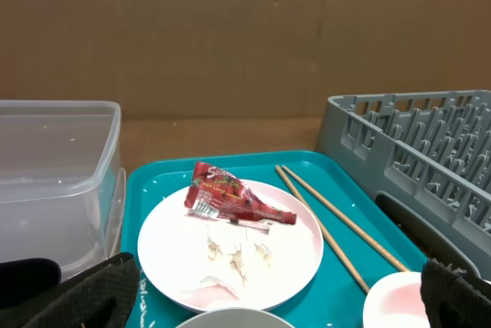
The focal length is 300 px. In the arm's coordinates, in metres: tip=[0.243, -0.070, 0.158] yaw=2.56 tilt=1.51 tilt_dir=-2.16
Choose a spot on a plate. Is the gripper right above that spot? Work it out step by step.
Plate: pixel (171, 255)
Where the gripper would land: below the image
Gap right in the image ≈ -0.085 m
Gap up in the image ≈ 0.136 m
Image right, in the arm's axes = (cos(yaw), sin(yaw)) = (cos(2.56), sin(2.56)) = (-0.836, 0.549)
Image up, in the arm's axes = (-sin(yaw), cos(yaw)) = (-0.549, -0.836)
Move = gap right × image right + gap up × image up = -0.085 × (-0.836, 0.549) + 0.136 × (-0.549, -0.836) = (-0.004, -0.160) m
Target = tip + move = (0.243, -0.070) + (-0.004, -0.160) = (0.239, -0.230) m
Length of the move = √((-0.004)² + (-0.160)²) = 0.160 m
Lined up (within 0.02 m)? 0.160 ≥ 0.02, so no
